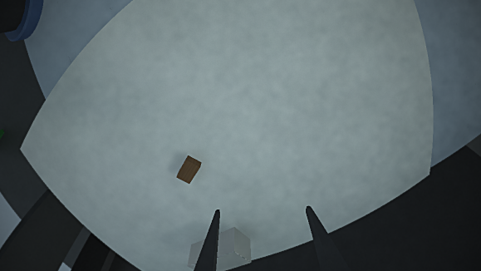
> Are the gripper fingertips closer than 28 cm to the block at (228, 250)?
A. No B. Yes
B.
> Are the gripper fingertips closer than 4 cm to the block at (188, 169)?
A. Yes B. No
B.
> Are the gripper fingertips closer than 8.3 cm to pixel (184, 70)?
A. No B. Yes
A.
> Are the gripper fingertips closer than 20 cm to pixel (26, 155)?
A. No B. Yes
A.
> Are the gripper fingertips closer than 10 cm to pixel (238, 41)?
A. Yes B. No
B.
